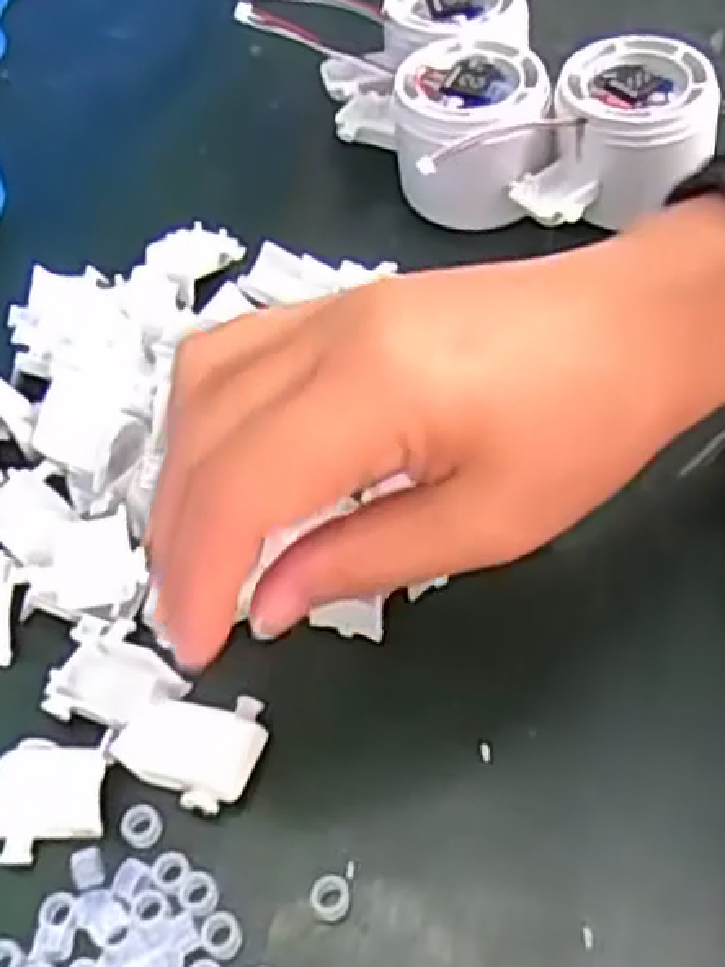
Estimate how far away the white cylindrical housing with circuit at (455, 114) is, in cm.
42.0
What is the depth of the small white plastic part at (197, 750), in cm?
28.6
